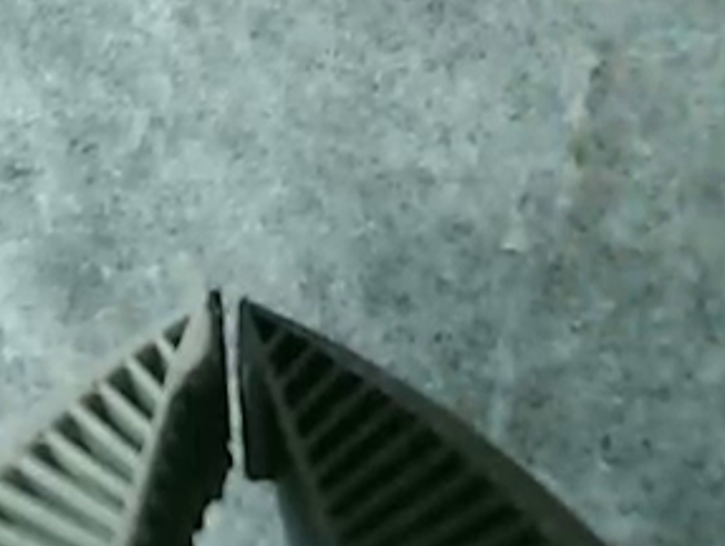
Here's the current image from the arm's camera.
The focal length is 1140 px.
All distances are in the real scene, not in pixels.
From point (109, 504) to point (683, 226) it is 3.6 inches.
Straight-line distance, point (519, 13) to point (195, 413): 3.3 inches.
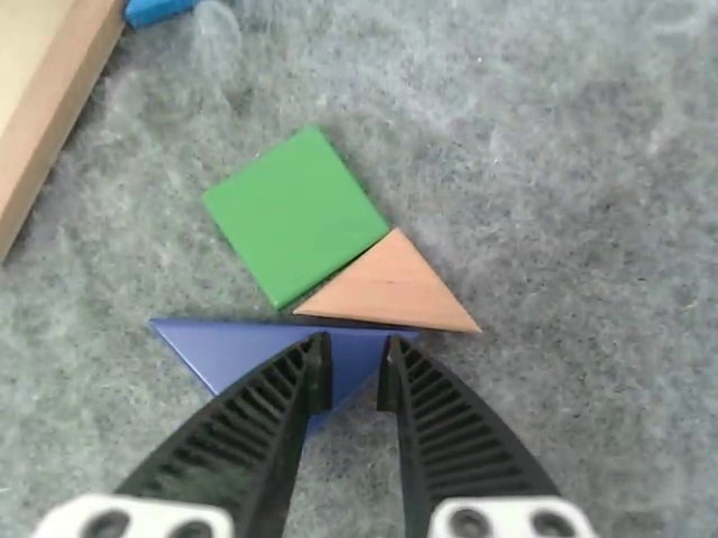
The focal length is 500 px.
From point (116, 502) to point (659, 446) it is 5.3 inches.
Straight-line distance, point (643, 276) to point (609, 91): 2.1 inches.
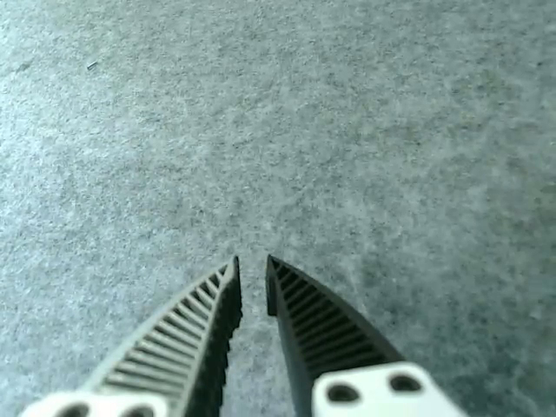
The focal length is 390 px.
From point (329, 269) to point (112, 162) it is 5.5 inches.
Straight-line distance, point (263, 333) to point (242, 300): 0.7 inches.
